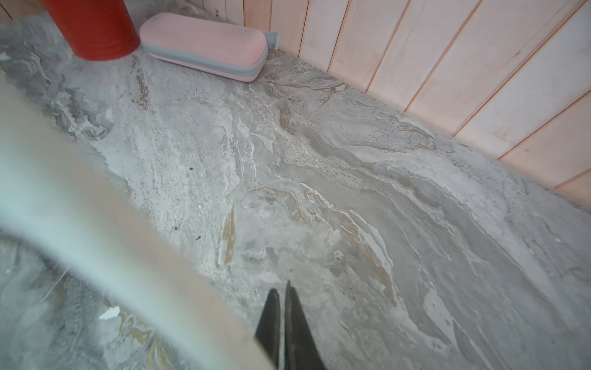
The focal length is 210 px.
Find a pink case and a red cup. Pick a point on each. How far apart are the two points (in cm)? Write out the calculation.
Pink case: pixel (222, 49), depth ≈ 27.6 cm
Red cup: pixel (95, 25), depth ≈ 27.0 cm
Offset across the image ≈ 16.7 cm
Depth offset = 27.6 - 27.0 = 0.6 cm
Total distance = √(offset across the image² + depth offset²) = √(16.7² + 0.6²) = 16.7 cm
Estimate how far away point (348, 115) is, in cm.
28.8
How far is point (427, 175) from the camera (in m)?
0.244
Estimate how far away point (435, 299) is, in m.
0.174
